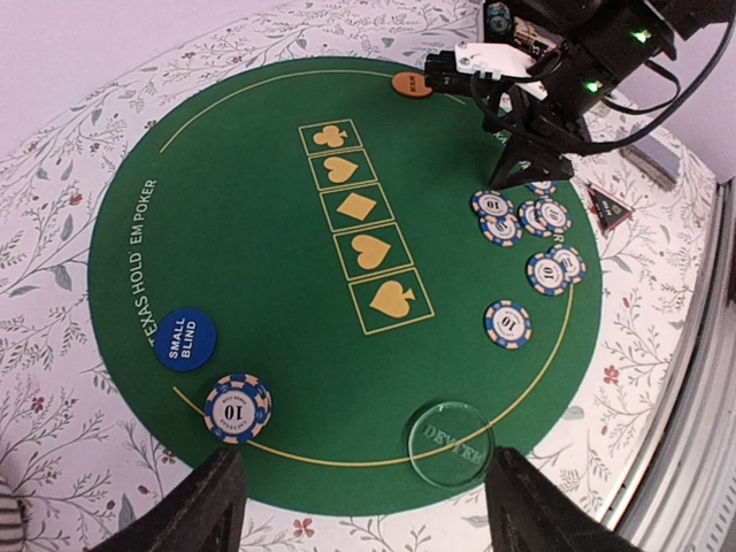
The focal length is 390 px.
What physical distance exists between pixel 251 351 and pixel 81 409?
14.6cm

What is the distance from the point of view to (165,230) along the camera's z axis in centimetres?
30.4

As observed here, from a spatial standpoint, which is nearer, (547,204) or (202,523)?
(202,523)

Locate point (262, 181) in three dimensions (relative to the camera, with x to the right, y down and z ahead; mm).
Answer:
(-91, -81, 337)

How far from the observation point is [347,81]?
419 mm

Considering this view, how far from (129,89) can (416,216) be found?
393mm

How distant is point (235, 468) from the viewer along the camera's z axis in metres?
0.087

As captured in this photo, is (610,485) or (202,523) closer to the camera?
(202,523)

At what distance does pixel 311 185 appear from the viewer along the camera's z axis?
0.339 metres

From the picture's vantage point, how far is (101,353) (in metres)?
0.250

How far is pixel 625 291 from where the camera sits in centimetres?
32.4

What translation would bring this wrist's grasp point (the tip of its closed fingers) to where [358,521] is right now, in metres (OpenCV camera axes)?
(-0.004, 0.111, 0.126)

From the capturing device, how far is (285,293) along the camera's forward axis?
289mm

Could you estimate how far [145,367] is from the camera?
0.251m

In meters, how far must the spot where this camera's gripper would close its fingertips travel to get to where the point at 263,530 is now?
0.178

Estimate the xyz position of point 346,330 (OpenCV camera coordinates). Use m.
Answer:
(-0.013, 0.043, 0.280)

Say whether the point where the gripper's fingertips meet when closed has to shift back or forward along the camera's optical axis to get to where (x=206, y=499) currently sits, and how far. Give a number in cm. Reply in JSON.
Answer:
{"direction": "back", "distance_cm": 2.5}

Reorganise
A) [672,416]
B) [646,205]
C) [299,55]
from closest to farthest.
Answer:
[672,416] → [646,205] → [299,55]

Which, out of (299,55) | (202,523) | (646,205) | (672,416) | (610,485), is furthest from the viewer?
(299,55)

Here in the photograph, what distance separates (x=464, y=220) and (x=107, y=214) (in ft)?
1.075

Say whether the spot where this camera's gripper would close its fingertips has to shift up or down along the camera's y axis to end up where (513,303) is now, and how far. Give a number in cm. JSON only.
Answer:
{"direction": "up", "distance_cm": 2.6}

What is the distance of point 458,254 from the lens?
32.0 cm

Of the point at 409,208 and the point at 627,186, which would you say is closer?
the point at 409,208

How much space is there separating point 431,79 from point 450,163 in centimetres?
11.1

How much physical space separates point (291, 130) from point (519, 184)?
227 mm

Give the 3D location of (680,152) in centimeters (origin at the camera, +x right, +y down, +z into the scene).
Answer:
(49.9, -18.8, 46.0)

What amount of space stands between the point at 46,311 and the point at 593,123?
0.662 metres
